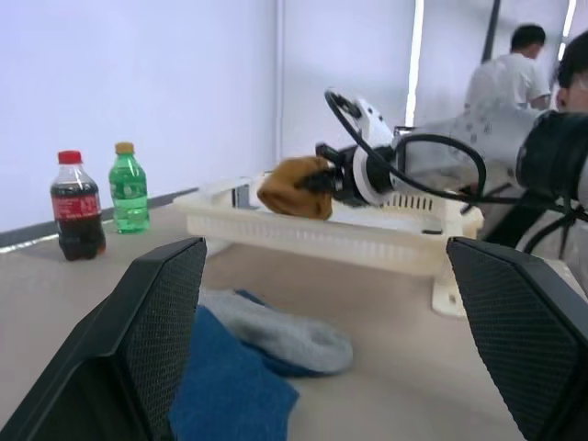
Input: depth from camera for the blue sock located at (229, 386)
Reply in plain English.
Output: Approximately 25.4 cm.
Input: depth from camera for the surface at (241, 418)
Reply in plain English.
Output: Approximately 23.5 cm.
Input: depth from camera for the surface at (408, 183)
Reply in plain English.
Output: Approximately 33.6 cm.
